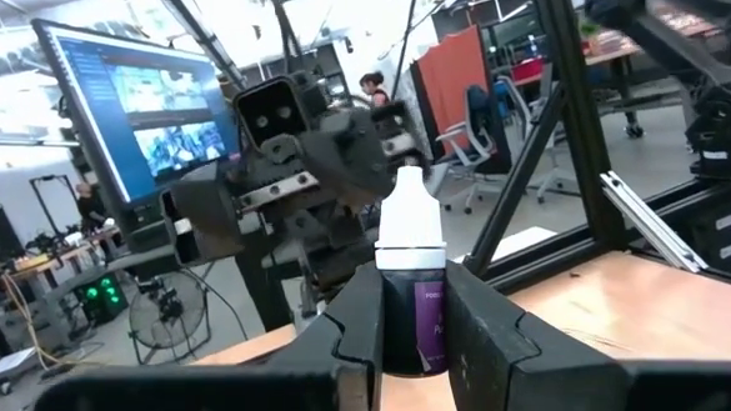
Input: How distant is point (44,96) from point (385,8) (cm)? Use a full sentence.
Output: A straight line from point (385,8) to point (44,96) would be 399.5 cm long.
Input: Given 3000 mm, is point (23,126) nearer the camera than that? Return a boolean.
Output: false
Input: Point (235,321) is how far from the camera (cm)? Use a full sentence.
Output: Looking through the camera, point (235,321) is about 301.4 cm away.
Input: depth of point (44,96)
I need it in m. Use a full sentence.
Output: From the lens, point (44,96) is about 4.469 m away.
